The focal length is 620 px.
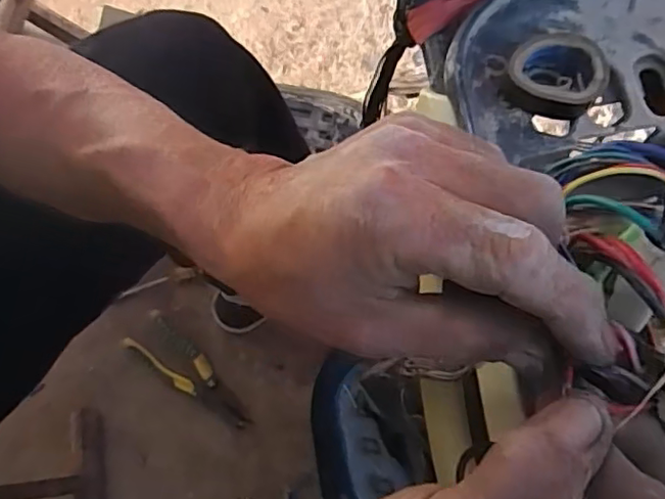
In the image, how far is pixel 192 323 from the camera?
857 millimetres

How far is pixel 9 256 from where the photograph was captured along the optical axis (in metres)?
0.510

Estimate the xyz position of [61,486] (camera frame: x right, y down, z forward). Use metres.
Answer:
(-0.321, 0.280, 0.722)

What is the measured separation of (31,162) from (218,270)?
0.450ft

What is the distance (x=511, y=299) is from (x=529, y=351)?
0.032 m

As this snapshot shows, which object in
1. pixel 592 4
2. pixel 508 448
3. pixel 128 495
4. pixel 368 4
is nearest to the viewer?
pixel 508 448

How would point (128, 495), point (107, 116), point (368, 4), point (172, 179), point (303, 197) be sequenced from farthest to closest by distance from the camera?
point (368, 4)
point (128, 495)
point (107, 116)
point (172, 179)
point (303, 197)

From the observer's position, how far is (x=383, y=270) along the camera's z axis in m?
0.195

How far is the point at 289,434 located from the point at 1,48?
0.599 meters

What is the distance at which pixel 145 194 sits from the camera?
26.2 cm

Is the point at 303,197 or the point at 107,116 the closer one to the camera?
the point at 303,197

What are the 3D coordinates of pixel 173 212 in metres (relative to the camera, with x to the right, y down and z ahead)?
(-0.066, -0.015, 0.254)

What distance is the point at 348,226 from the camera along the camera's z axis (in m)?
0.190

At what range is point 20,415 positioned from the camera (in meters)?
0.823

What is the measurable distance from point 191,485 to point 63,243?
407 mm

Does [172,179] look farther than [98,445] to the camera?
No

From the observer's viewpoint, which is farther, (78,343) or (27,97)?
(78,343)

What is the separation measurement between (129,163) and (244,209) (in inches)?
2.85

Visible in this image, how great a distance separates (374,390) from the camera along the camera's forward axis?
20.04 inches

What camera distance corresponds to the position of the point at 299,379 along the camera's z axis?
821mm

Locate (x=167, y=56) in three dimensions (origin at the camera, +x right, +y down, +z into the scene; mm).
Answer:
(-126, -147, 465)

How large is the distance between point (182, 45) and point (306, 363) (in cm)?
48.3

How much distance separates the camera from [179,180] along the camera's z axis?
25.9 cm
